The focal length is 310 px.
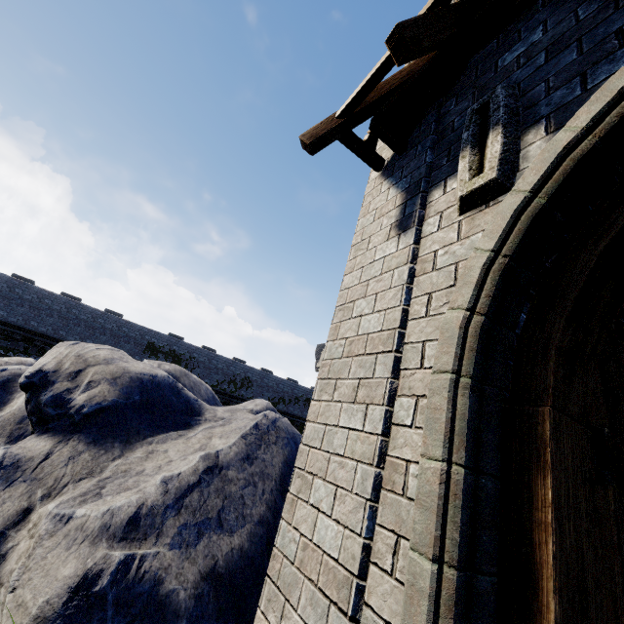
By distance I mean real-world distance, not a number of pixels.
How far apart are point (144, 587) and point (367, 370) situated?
2.05 metres

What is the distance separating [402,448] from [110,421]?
2981 millimetres

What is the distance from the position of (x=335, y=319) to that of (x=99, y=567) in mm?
2464

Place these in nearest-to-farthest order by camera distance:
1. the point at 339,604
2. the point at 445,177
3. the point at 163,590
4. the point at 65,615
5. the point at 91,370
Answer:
the point at 339,604
the point at 65,615
the point at 163,590
the point at 445,177
the point at 91,370

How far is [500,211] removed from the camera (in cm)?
165

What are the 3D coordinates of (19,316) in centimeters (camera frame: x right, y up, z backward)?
(-1733, -26, -1852)

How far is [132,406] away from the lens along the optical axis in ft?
11.8

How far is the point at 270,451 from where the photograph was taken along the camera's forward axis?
13.0 feet

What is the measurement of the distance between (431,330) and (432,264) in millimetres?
542

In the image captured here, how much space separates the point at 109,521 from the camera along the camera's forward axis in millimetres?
2229

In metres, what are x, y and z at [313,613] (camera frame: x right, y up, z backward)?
(0.01, -1.77, -1.83)

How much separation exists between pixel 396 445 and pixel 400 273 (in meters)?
1.29

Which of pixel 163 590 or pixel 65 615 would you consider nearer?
pixel 65 615

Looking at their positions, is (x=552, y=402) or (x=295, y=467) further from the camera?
(x=295, y=467)

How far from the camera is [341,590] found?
5.72ft

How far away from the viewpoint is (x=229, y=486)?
10.2ft

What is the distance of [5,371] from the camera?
4.27 metres

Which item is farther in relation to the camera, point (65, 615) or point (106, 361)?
point (106, 361)

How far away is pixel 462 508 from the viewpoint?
1.27 m

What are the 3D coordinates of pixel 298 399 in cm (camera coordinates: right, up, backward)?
(-114, -759, -2714)

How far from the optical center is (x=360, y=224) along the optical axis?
3.47m

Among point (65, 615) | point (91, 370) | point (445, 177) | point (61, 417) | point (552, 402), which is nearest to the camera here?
point (552, 402)

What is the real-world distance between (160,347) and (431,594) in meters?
23.9
